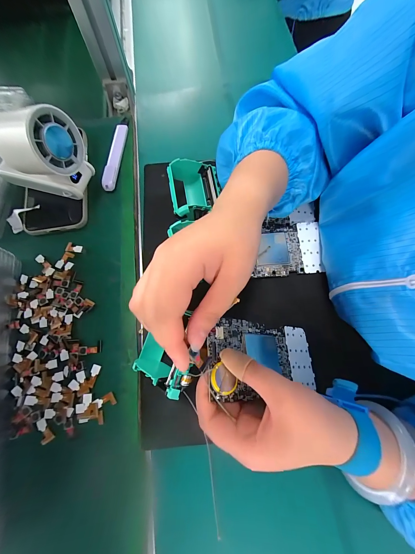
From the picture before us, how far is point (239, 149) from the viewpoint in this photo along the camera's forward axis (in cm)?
24.1

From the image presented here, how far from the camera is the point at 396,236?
0.649ft

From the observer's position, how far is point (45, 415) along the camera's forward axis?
0.223m

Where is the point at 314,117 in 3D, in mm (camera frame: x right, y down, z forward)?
(98, -146, 211)

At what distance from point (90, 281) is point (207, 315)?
179mm

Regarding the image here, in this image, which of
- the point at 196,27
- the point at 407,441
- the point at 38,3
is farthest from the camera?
the point at 196,27

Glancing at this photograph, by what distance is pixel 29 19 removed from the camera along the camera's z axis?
456 mm

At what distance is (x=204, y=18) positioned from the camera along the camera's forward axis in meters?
0.586

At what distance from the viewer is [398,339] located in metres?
0.168

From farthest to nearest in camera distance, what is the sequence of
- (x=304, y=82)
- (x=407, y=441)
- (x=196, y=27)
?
(x=196, y=27) → (x=304, y=82) → (x=407, y=441)

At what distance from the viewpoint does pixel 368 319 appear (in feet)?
0.629

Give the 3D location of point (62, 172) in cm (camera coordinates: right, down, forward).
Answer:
(-15.3, -10.9, 24.3)

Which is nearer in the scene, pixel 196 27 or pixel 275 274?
pixel 275 274

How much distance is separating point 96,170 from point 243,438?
1.116 feet

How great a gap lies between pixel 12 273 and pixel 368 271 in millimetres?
377

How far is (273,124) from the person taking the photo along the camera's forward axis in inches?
8.75

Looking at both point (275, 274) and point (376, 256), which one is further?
point (275, 274)

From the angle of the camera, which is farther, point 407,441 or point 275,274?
point 275,274

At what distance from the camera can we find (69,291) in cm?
26.3

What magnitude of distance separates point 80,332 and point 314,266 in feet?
0.917

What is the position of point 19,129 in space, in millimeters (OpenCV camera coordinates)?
(-183, -144, 224)

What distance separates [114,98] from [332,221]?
1.203 feet

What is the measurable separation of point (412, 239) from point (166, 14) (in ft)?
2.518
